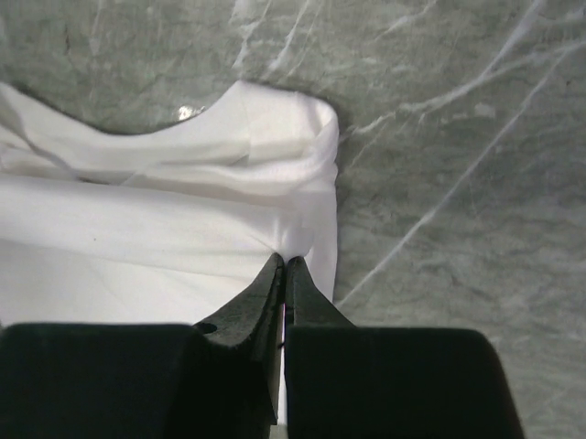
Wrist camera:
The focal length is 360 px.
From the viewpoint of this shot, is the surface at (224, 37) under 0.082 meters away?
a. No
b. Yes
a
Is the surface at (277, 267) nearer to the camera than the surface at (110, 18), or the other way round?
a. the surface at (277, 267)
b. the surface at (110, 18)
a
please estimate depth for the surface at (158, 25)
a. 0.16 meters
b. 0.10 meters
c. 0.24 meters
d. 0.37 meters
a
Which is closest to the camera between the surface at (332, 100) and the surface at (425, 272)?
a. the surface at (425, 272)
b. the surface at (332, 100)
b
Tell me the distance between the surface at (425, 272) and the surface at (277, 267).
a. 0.16 meters
b. 0.07 meters
c. 0.10 meters
c
